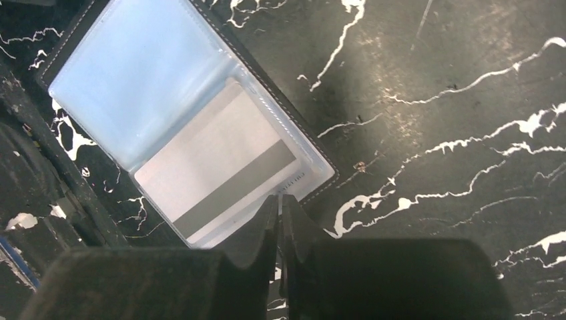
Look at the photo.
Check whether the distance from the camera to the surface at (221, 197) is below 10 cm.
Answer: No.
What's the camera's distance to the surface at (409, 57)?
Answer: 13.7 cm.
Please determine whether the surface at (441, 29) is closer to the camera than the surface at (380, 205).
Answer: Yes.
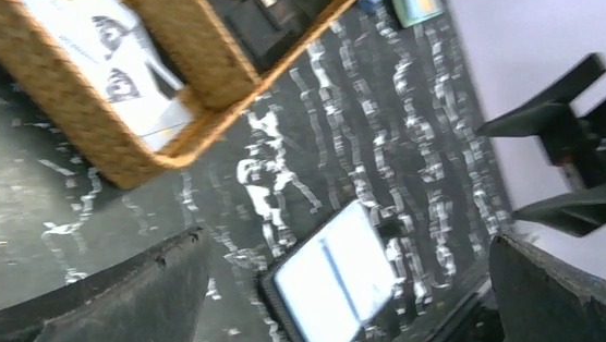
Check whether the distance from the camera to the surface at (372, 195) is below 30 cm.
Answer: No.
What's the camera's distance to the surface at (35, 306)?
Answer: 8.8 cm.
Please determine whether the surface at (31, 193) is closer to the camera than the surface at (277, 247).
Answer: Yes.
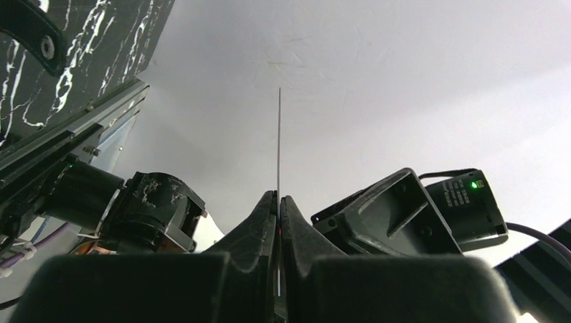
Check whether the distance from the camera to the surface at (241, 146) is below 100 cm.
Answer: Yes.
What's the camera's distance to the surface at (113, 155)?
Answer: 57.0 cm.
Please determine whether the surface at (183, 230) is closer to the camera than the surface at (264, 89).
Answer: Yes.
